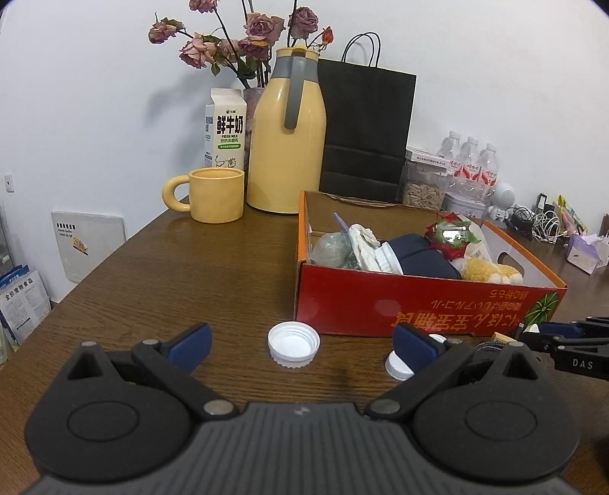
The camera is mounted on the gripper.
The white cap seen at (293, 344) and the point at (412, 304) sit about 0.11 meters from each other.
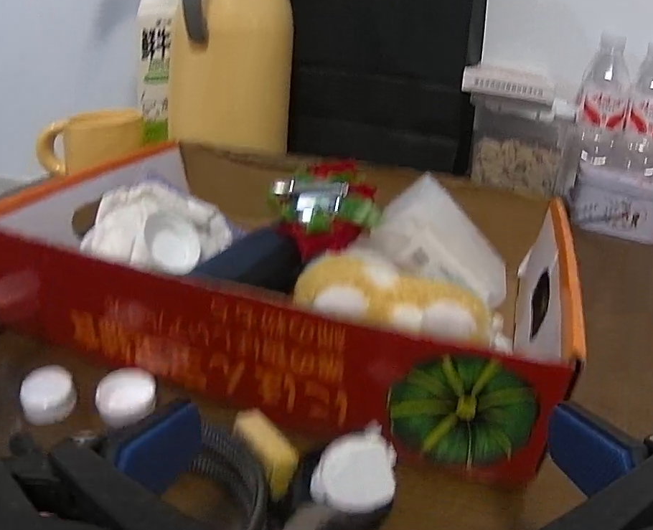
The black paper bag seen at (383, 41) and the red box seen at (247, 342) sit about 0.49 meters from each other.
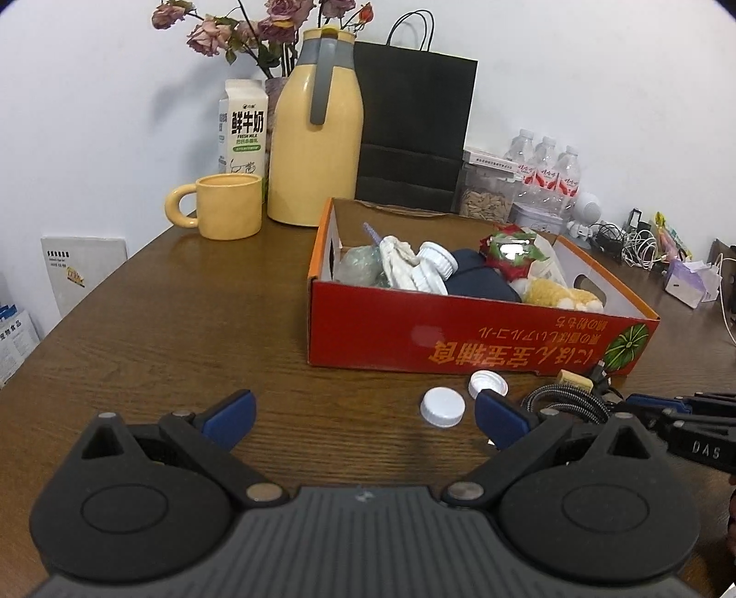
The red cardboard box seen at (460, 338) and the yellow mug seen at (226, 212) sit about 0.34 meters from each other.
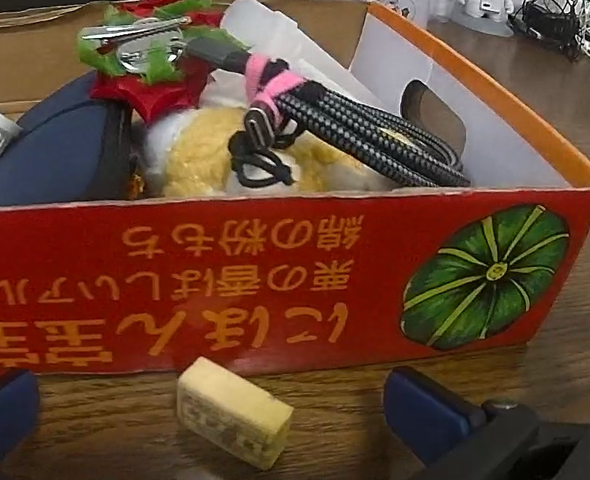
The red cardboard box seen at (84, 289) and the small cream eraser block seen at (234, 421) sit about 0.05 meters from each other.
